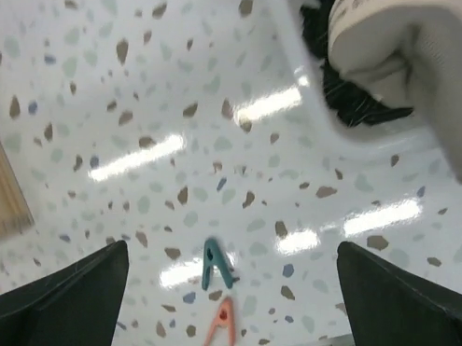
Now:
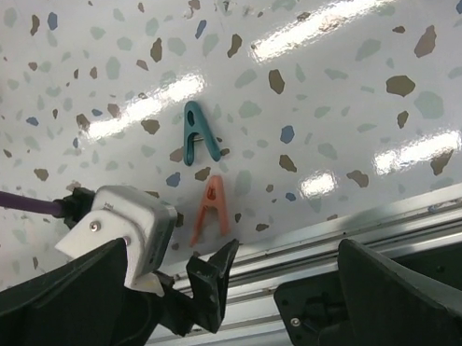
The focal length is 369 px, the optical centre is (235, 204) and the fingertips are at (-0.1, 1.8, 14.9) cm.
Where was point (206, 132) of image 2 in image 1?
[221, 264]
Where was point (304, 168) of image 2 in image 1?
[301, 297]
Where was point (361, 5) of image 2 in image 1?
[349, 183]
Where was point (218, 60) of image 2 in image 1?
[234, 208]
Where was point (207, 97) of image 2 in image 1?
[223, 236]
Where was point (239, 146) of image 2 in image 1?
[248, 276]
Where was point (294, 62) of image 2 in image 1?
[296, 216]
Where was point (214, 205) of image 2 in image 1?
[225, 324]
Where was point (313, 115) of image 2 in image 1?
[309, 257]
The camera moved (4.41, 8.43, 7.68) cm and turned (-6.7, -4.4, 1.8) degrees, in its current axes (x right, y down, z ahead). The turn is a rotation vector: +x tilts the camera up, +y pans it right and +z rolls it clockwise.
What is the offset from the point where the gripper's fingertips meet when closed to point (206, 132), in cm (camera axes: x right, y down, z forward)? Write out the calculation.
In image 1: (221, 264)
Lens distortion: small
With the camera's turn undone = (221, 264) rotated by (6.7, 4.4, -1.8) degrees = (251, 220)
Parallax in y = 220 - 132 = 88 px
Pixels from centre = 220 - 204 = 16 px
Depth = (focal length × move down - pixels from centre × move ahead) / parallax = (369 × 8.43 - 16 × 7.68) / 88 = (3110.67 - 122.88) / 88 = 2987.79 / 88 = 34.0 cm
Right of the camera = (x - centre x) × depth / focal length = (206 - 235) × 34.0 / 369 = -2.7 cm
Down from the camera = (y - centre y) × depth / focal length = (132 - 204) × 34.0 / 369 = -6.6 cm
From the fingertips = (right, down, depth) - fingertips = (-2.7, -6.6, 34.0) - (-0.1, 1.8, 14.9) = (-2.6, -8.4, 19.1) cm
Would closing now pinch that exact spot? no
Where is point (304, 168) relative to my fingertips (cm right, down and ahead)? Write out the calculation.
In image 1: (301, 297)
Lens distortion: small
With the camera's turn undone = (301, 297) rotated by (6.7, 4.4, -1.8) degrees = (331, 251)
Parallax in y = 251 - 168 = 83 px
Pixels from centre = 251 - 204 = 47 px
Depth = (focal length × move down - pixels from centre × move ahead) / parallax = (369 × 8.43 - 47 × 7.68) / 83 = (3110.67 - 360.96) / 83 = 2749.71 / 83 = 33.1 cm
Right of the camera = (x - centre x) × depth / focal length = (304 - 235) × 33.1 / 369 = 6.2 cm
Down from the camera = (y - centre y) × depth / focal length = (168 - 204) × 33.1 / 369 = -3.2 cm
From the fingertips = (right, down, depth) - fingertips = (6.2, -3.2, 33.1) - (-0.1, 1.8, 14.9) = (6.3, -5.0, 18.2) cm
Would closing now pinch that exact spot? no
